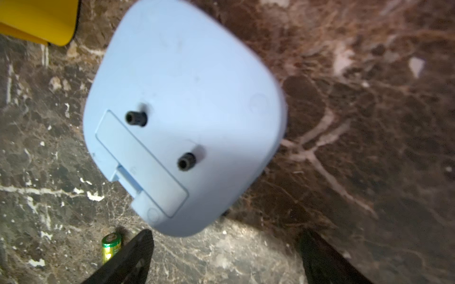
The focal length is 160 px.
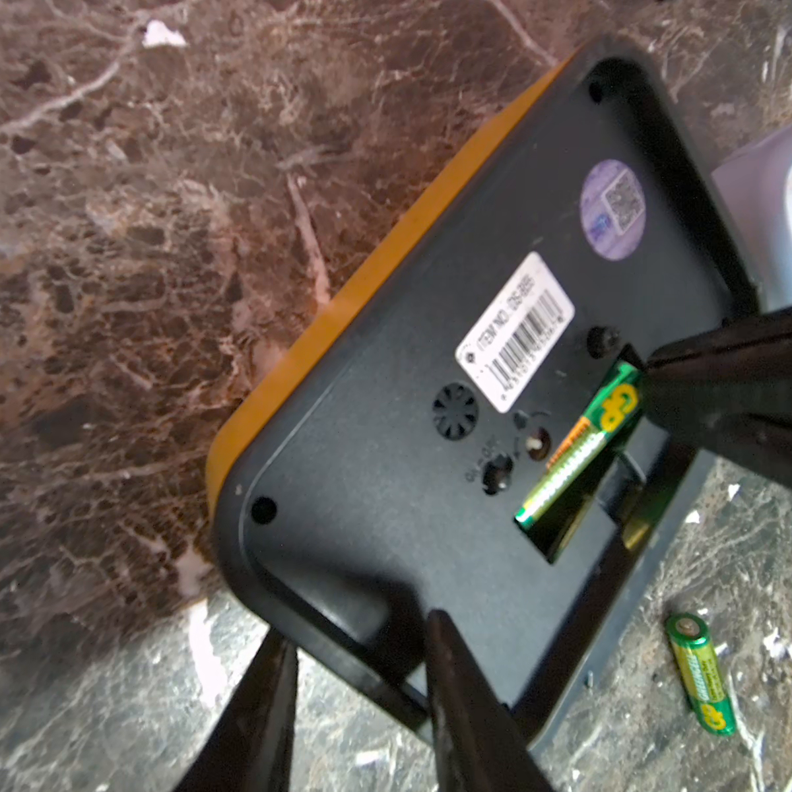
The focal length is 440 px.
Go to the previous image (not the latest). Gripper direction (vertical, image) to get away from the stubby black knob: down.
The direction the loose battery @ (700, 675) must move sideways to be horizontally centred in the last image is left.
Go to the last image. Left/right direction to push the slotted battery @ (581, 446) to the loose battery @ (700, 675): right.
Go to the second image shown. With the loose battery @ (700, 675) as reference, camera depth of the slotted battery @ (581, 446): closer.
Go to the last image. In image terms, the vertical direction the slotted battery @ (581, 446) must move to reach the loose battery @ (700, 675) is down.
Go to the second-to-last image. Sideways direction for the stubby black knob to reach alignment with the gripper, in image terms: right.
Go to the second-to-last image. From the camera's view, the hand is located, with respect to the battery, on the right.
